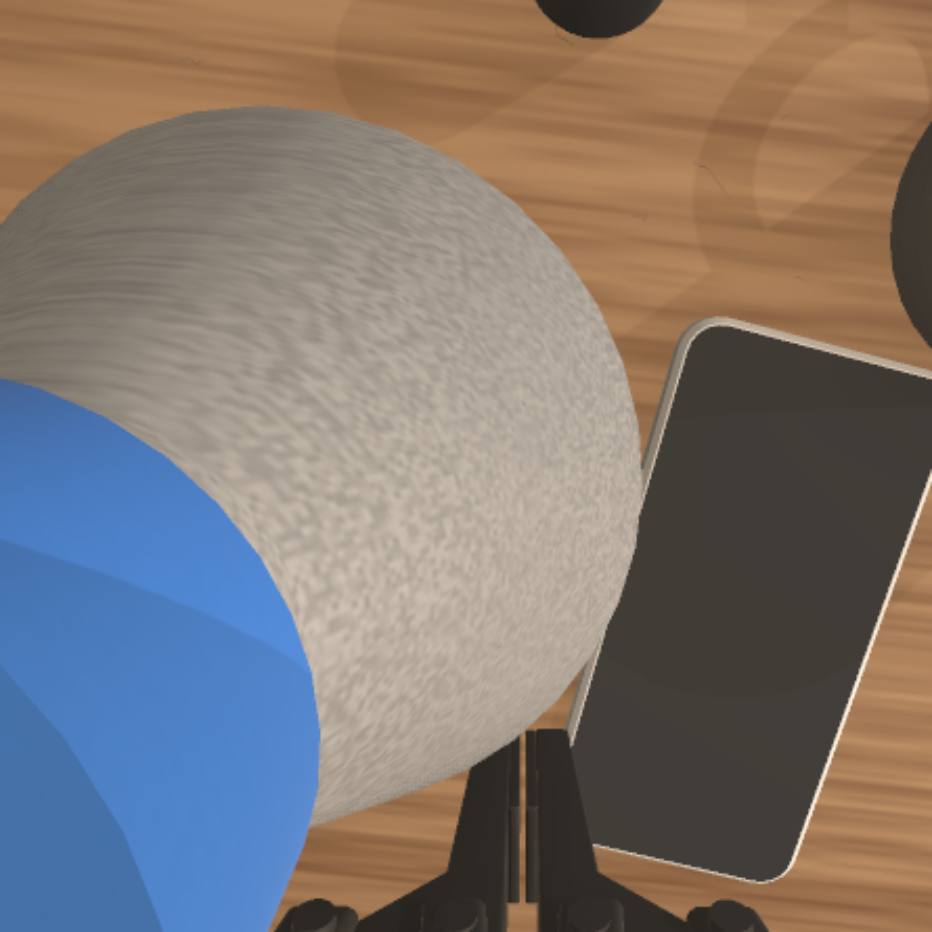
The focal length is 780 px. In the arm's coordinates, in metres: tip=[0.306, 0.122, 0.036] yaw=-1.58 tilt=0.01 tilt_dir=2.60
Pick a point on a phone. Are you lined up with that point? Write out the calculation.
Phone: pixel (750, 593)
Going straight down, the gripper lands at: (525, 582)
Gap right in the picture ≈ 0.059 m
Gap up in the picture ≈ 0.001 m
Picture right, in the arm's axes = (cos(yaw), sin(yaw)) = (cos(-1.58), sin(-1.58)) = (-0.009, -1.000)
Picture up, in the arm's axes = (-sin(yaw), cos(yaw)) = (1.000, -0.009)
Move = gap right * picture right + gap up * picture up = 0.059 * (-0.009, -1.000) + 0.001 * (1.000, -0.009) = (0.000, -0.059) m
New position = tip + move = (0.306, 0.122) + (0.000, -0.059) = (0.306, 0.063) m
Length of the move = sqrt(0.000^2 + (-0.059)^2) = 0.059 m
Lined up (within 0.02 m)? 0.059 >= 0.02, so no
